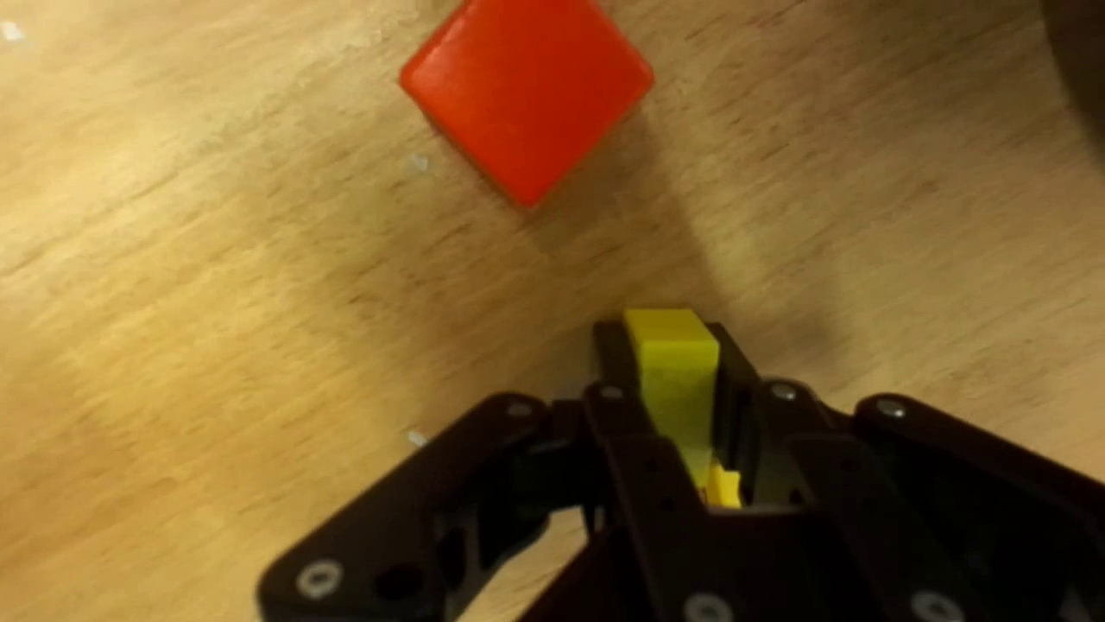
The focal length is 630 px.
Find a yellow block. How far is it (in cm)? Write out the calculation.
Location: (673, 339)
Endpoints: (665, 309), (706, 484)
Size in pixels = sqrt((706 - 665)^2 + (484 - 309)^2) = 180 px
Actual size: about 4.4 cm
Distance = focal length * actual size / size in pixels = 630 * 4.4 / 180 = 15.4 cm
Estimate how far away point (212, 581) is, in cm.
17.9
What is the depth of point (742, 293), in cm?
16.8
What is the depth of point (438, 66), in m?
0.12
